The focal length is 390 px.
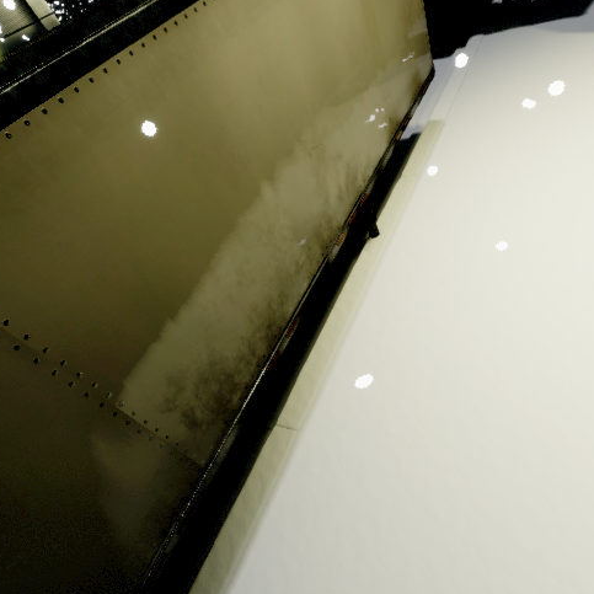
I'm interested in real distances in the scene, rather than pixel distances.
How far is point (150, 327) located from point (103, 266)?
0.51 metres

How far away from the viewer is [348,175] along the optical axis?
497 cm

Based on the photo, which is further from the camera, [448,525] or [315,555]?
[315,555]

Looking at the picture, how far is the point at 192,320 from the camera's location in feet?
10.0

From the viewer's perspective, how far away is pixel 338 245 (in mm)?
4791

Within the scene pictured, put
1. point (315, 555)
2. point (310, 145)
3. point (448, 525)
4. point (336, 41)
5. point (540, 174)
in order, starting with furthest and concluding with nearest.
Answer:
point (540, 174) → point (336, 41) → point (310, 145) → point (315, 555) → point (448, 525)

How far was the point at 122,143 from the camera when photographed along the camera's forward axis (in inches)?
102

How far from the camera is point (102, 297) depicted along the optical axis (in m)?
2.49

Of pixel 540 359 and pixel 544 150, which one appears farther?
pixel 544 150

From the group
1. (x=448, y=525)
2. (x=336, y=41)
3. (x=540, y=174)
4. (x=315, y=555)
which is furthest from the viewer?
(x=540, y=174)

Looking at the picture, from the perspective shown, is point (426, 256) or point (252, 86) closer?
point (252, 86)

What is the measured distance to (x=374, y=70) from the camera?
539cm

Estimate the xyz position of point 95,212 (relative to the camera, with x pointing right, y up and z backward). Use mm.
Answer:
(-1187, 489, -2452)

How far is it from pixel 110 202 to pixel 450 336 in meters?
3.59

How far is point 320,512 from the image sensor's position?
3.58m

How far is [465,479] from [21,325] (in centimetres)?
346

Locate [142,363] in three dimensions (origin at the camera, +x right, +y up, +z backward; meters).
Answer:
(-1.05, -0.47, -2.72)

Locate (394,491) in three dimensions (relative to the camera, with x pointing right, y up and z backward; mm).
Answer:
(901, -1798, -3440)

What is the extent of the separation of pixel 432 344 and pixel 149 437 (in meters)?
3.11

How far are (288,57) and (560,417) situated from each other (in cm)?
413

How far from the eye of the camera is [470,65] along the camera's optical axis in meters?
9.38

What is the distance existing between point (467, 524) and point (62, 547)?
293 cm

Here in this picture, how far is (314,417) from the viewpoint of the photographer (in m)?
4.36
